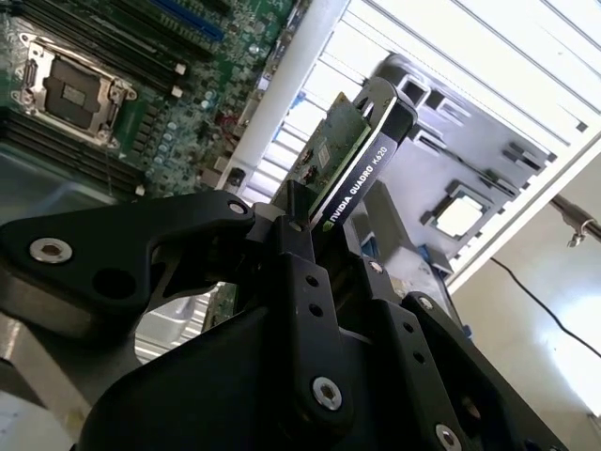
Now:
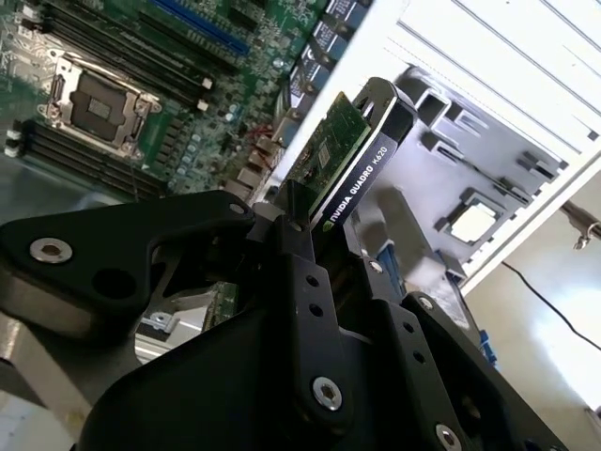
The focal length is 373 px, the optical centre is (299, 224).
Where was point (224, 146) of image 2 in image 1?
[201, 134]
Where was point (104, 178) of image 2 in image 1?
[82, 168]
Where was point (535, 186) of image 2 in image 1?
[522, 179]
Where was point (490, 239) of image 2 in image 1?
[478, 233]
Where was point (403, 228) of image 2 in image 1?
[384, 220]
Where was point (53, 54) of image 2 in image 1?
[24, 38]
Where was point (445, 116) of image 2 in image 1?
[426, 104]
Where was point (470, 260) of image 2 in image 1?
[457, 256]
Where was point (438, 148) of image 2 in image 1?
[419, 138]
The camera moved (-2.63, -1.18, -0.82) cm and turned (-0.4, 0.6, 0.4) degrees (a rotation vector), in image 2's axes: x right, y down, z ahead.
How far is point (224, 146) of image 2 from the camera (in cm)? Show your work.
Match in image 1: (201, 134)
Lens distortion: small
With the camera's turn undone = (201, 134) rotated by (0.4, -0.6, -0.4) degrees = (196, 132)
Disparity in x = 196 − 224 = -28 px
Pixels from centre = 196 − 299 = -103 px
Depth = (focal length × move right − pixels from centre × move ahead) / disparity = (373 × (-2.63) − (-103) × (-0.82)) / (-28) = (-980.99 − 84.46) / (-28) = -1065.45 / (-28) = 38.1 cm
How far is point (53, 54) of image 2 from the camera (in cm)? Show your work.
Match in image 1: (24, 38)
Lens distortion: small
With the camera's turn undone = (24, 38) rotated by (0.4, -0.6, -0.4) degrees = (16, 35)
Disparity in x = 16 − 53 = -37 px
Pixels from centre = 16 − 299 = -283 px
Depth = (focal length × move right − pixels from centre × move ahead) / disparity = (373 × (-2.63) − (-283) × (-0.82)) / (-37) = (-980.99 − 232.06) / (-37) = -1213.05 / (-37) = 32.8 cm
